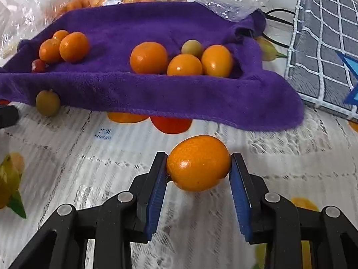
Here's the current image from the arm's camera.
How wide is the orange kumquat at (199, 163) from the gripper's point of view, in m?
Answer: 0.035 m or so.
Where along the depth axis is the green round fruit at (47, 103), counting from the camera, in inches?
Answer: Approximately 6.5 in.
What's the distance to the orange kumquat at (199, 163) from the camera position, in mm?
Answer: Maybe 102 mm.
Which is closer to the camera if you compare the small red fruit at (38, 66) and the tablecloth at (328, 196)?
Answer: the tablecloth
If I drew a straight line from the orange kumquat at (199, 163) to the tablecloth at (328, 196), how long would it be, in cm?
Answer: It comes to 10.7 cm.
